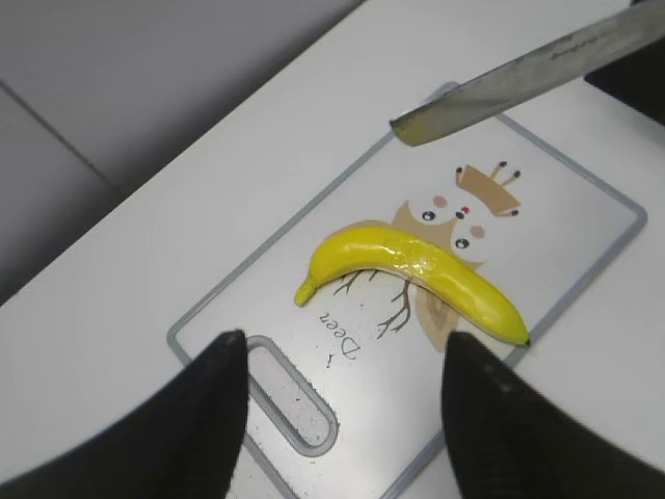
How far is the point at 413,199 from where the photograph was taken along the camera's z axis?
44.2 cm

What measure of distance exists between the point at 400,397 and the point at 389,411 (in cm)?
1.3

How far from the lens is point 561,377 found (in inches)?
14.74

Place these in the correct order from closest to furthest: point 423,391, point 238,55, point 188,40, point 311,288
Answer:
point 423,391 < point 311,288 < point 188,40 < point 238,55

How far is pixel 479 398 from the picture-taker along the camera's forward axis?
9.4 cm

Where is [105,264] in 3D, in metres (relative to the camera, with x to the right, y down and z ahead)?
(-0.220, 0.029, 0.489)

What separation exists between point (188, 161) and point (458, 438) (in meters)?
0.454

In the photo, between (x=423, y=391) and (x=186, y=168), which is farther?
(x=186, y=168)

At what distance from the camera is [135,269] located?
1.577 ft

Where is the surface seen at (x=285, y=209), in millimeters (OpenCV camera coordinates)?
(-47, -23, 468)

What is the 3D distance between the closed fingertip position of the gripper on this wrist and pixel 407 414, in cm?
28.6

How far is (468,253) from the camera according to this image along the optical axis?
0.416m

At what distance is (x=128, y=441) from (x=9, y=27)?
1.313 ft

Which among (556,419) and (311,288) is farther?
(311,288)

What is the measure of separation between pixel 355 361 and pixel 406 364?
4.0 centimetres

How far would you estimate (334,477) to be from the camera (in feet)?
1.242

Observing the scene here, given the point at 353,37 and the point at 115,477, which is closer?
the point at 115,477

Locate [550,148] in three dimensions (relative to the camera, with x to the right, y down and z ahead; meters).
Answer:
(0.182, -0.073, 0.435)

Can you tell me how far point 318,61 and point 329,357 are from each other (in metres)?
0.295

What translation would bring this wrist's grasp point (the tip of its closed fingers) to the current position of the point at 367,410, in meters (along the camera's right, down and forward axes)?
(0.022, 0.102, 0.270)

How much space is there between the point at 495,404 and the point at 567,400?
0.327 m

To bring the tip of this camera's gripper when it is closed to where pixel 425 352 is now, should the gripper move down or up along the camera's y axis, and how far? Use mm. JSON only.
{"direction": "down", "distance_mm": 59}

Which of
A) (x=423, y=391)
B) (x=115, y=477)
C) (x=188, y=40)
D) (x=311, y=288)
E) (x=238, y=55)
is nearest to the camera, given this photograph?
(x=115, y=477)

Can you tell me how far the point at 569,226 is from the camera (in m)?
0.408

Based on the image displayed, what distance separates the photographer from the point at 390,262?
0.399 metres

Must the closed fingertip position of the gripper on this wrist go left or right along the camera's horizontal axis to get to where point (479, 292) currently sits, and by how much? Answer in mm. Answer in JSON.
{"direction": "right", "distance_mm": 103}

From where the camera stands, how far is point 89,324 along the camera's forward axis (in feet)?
1.544
